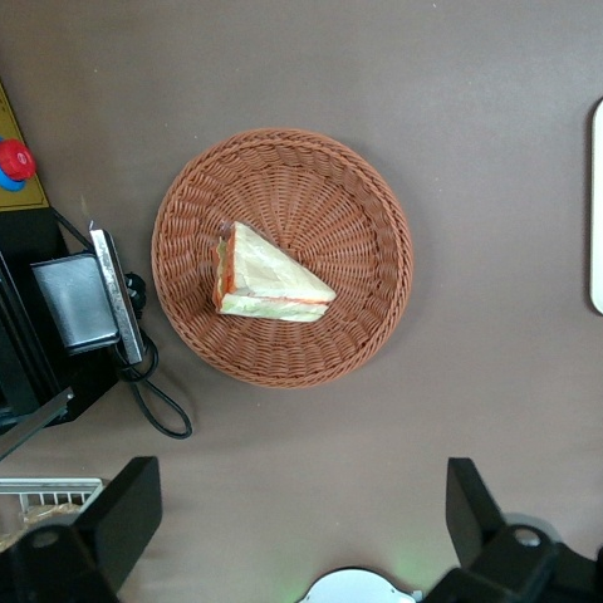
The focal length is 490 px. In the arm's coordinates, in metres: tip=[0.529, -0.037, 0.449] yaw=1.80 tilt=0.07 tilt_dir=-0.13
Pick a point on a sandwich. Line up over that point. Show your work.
Sandwich: pixel (260, 283)
Spot straight below the gripper: (340, 269)
Gap right in the image ≈ -0.079 m
Gap up in the image ≈ 0.000 m
Image right, in the arm's axes = (cos(yaw), sin(yaw)) = (cos(1.80), sin(1.80)) = (-0.227, 0.974)
Image up, in the arm's axes = (-sin(yaw), cos(yaw)) = (-0.974, -0.227)
Move = gap right * image right + gap up * image up = -0.079 * (-0.227, 0.974) + 0.000 * (-0.974, -0.227) = (0.018, -0.077) m
New position = tip + move = (0.529, -0.037) + (0.018, -0.077) = (0.547, -0.114) m
Length of the move = sqrt(0.018^2 + (-0.077)^2) = 0.079 m
Lined up to begin with (within 0.02 m)? 0.079 >= 0.02, so no
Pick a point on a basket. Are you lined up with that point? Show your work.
Basket: pixel (308, 194)
Spot straight below the gripper: (340, 269)
Gap right in the image ≈ -0.035 m
Gap up in the image ≈ 0.088 m
Image right, in the arm's axes = (cos(yaw), sin(yaw)) = (cos(1.80), sin(1.80)) = (-0.227, 0.974)
Image up, in the arm's axes = (-sin(yaw), cos(yaw)) = (-0.974, -0.227)
Move = gap right * image right + gap up * image up = -0.035 * (-0.227, 0.974) + 0.088 * (-0.974, -0.227) = (-0.078, -0.054) m
New position = tip + move = (0.529, -0.037) + (-0.078, -0.054) = (0.451, -0.091) m
Length of the move = sqrt((-0.078)^2 + (-0.054)^2) = 0.095 m
Lined up (within 0.02 m)? 0.095 >= 0.02, so no
